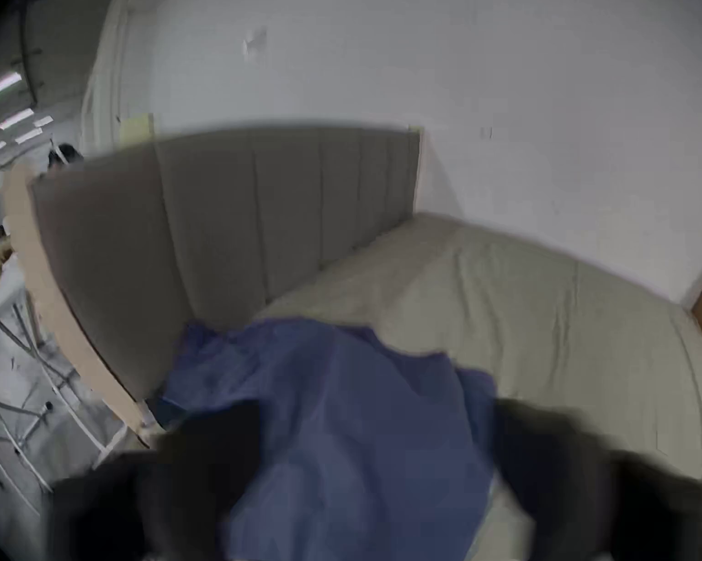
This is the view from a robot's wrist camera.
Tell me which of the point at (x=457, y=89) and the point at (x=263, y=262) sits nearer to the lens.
The point at (x=263, y=262)
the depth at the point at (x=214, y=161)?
0.300m
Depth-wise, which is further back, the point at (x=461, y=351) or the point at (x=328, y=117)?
The point at (x=328, y=117)
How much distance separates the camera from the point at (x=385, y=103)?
0.956m
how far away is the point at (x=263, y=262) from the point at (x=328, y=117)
1.032m
